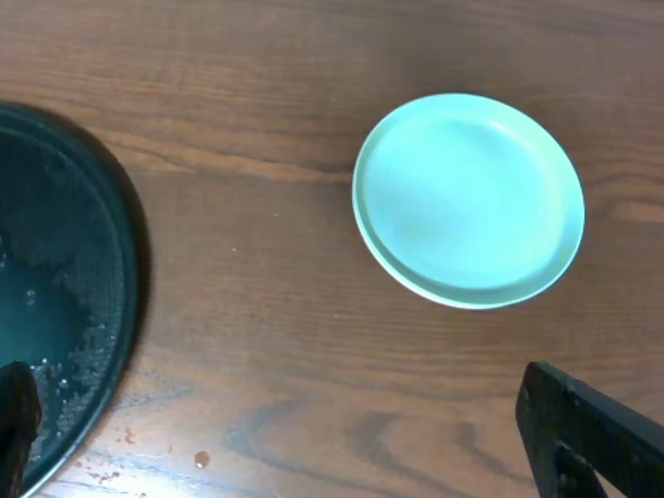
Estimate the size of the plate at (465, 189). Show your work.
True span ≈ 18.8 cm
Opposite edges: (357, 165), (581, 239)
Span in pixels = √((581 − 357)² + (239 − 165)²) = 236 px
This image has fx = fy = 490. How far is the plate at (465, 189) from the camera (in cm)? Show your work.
Depth = focal length × true span ÷ span in pixels = 490 × 18.8 ÷ 236 = 39.0 cm
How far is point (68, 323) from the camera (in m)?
0.39
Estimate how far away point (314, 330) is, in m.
0.39
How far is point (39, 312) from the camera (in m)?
0.39
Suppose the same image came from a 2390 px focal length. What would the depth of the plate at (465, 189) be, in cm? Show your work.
Depth = focal length × true span ÷ span in pixels = 2390 × 18.8 ÷ 236 = 190.4 cm
